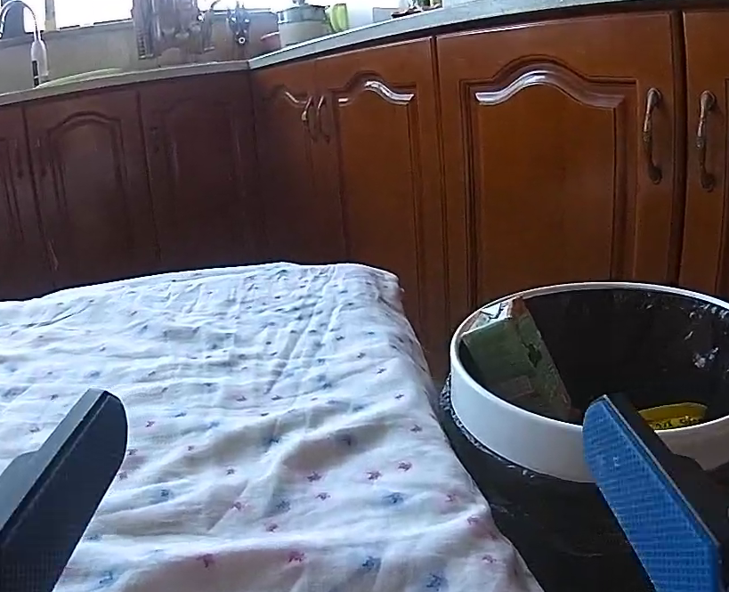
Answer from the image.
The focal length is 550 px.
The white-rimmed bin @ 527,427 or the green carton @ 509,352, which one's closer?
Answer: the white-rimmed bin
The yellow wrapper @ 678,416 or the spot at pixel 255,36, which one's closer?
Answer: the yellow wrapper @ 678,416
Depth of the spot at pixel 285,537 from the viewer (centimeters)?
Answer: 22.3cm
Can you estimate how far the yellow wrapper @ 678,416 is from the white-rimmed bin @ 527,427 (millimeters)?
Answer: 156mm
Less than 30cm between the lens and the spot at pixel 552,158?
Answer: nope
